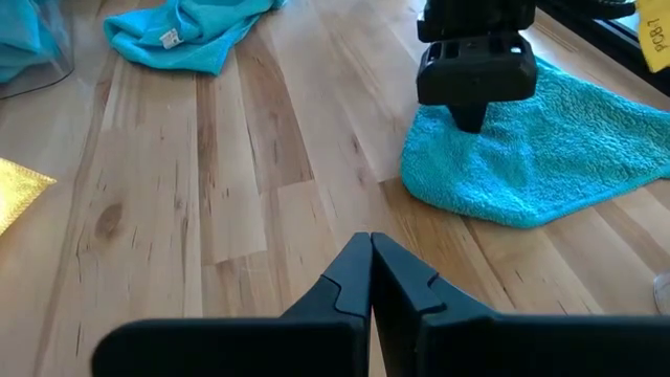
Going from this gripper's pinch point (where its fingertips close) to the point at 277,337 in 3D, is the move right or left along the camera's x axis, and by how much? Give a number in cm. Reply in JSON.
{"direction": "left", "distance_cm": 1.7}

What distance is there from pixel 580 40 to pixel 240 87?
360 millimetres

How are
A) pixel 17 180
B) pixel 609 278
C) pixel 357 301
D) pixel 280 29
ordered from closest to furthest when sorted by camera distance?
1. pixel 357 301
2. pixel 609 278
3. pixel 17 180
4. pixel 280 29

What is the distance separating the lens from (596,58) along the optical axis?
0.34 m

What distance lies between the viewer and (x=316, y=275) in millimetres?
212

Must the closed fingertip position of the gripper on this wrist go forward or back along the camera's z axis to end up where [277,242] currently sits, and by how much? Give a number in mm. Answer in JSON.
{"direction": "forward", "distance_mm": 119}

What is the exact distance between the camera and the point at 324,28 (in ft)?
1.32

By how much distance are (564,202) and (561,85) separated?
12.7 centimetres

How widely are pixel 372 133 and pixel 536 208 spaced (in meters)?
0.14

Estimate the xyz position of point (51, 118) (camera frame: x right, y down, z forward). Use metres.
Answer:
(-0.278, -0.067, 0.323)

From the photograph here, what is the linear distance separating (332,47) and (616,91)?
276 mm

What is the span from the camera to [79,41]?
0.41 m

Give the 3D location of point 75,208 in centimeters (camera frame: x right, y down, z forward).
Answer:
(-20.0, 1.5, 25.4)

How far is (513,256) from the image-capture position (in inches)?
8.39

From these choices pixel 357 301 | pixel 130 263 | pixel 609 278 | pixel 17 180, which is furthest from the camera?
pixel 17 180

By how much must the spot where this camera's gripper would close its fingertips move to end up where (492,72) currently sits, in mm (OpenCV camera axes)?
(64, -76, 58)

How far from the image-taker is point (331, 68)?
350 millimetres

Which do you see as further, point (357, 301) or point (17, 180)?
point (17, 180)

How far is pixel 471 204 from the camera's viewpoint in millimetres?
229

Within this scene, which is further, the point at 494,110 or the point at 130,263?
the point at 494,110

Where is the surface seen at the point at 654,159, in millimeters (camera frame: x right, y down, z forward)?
(233, -22, 250)

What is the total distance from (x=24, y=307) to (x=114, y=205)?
0.08 metres

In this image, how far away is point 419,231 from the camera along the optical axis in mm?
227

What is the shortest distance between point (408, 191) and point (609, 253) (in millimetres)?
130

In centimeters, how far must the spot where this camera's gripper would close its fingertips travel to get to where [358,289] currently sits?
4.1

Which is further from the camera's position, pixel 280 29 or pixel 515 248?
pixel 280 29

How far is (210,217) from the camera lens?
24.3cm
